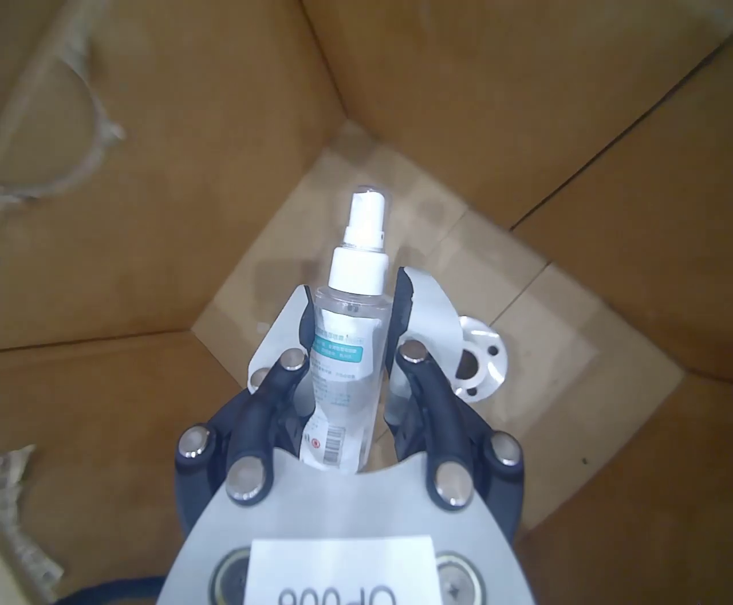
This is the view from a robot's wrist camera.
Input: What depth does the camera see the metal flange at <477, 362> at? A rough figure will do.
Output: 18 centimetres.
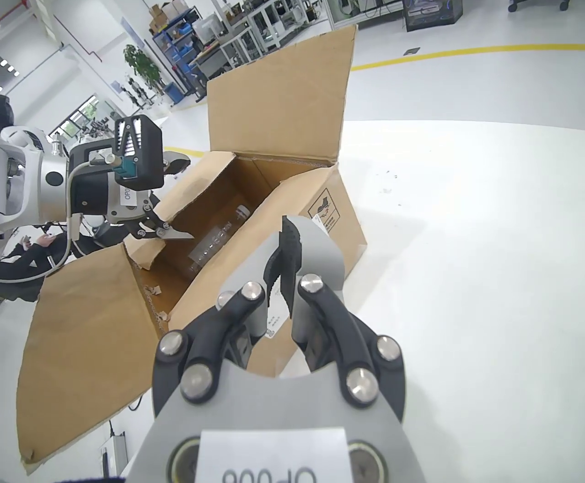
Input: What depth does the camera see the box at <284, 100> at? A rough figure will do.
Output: 25 centimetres.
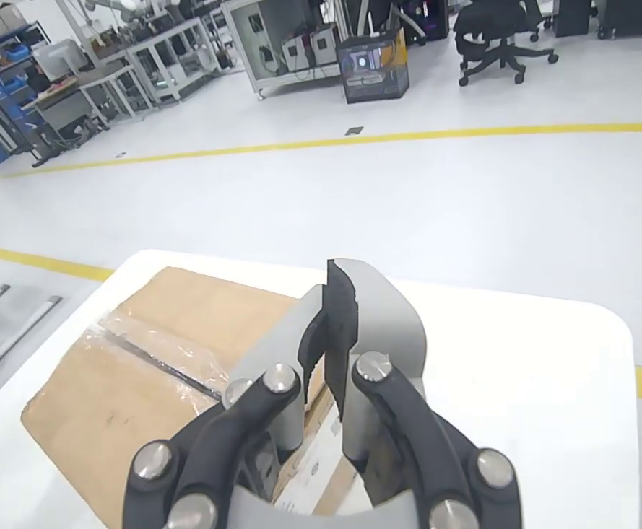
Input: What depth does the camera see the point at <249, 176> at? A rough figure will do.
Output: 246 centimetres.
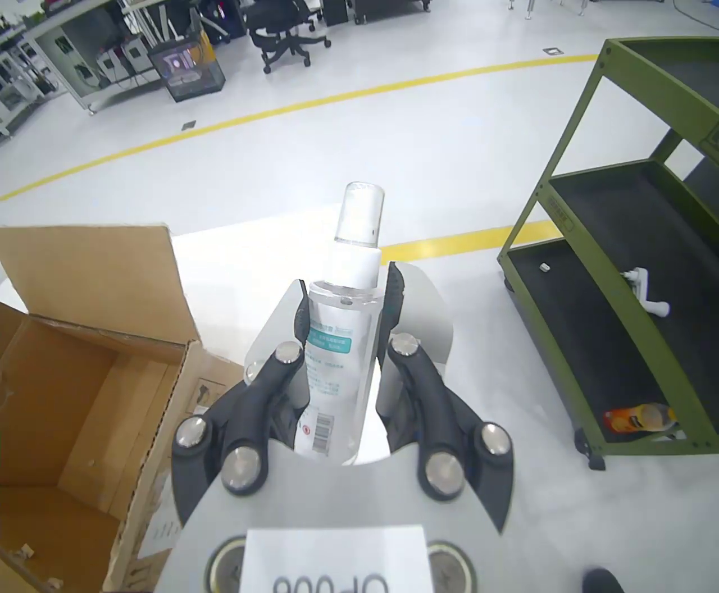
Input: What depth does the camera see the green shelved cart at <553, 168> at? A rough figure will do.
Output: 67 centimetres.
